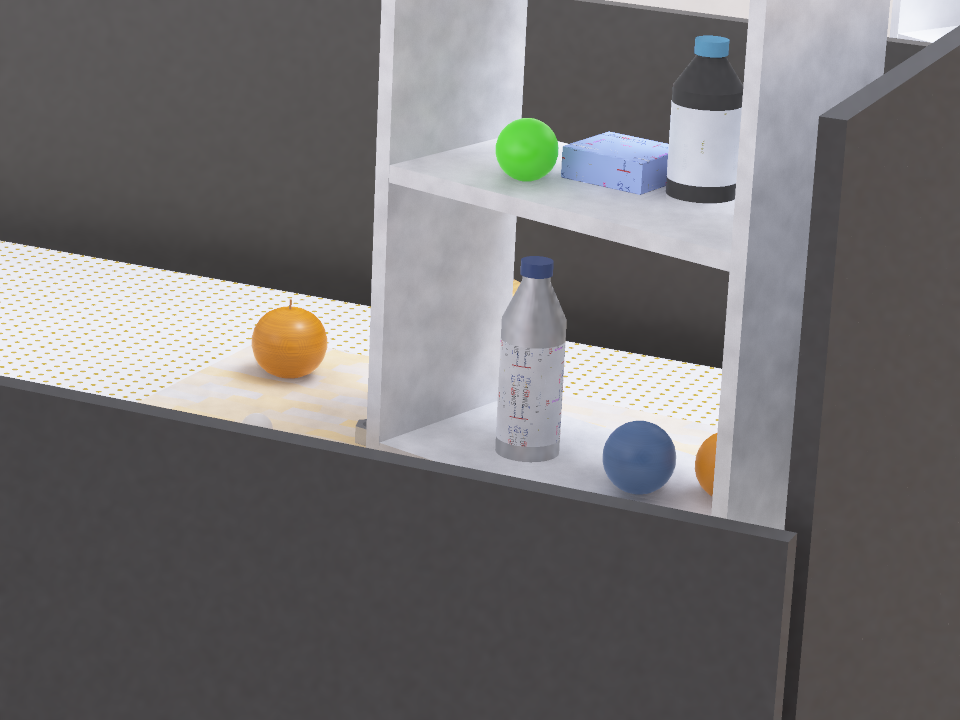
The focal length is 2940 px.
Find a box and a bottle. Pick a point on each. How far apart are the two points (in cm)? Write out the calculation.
Box: at (617, 162), depth ≈ 261.7 cm
Bottle: at (531, 368), depth ≈ 269.4 cm
Offset across the image ≈ 19.8 cm
Depth offset = 269.4 − 261.7 = 7.7 cm
Straight-line distance = √(offset across the image² + depth offset²) = √(19.8² + 7.7²) = 21.2 cm
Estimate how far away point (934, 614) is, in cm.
247.6
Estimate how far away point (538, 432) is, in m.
2.715
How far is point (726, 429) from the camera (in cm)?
248.9
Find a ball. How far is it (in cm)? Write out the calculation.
Pixel: (527, 149)
Edge pixels: (505, 172), (549, 127)
Span in the image = √((549 − 505)² + (172 − 127)²) = 63 px
True span ≈ 5.6 cm
Distance = focal length × true span ÷ span in the image = 2940 × 5.6 ÷ 63 = 261.3 cm
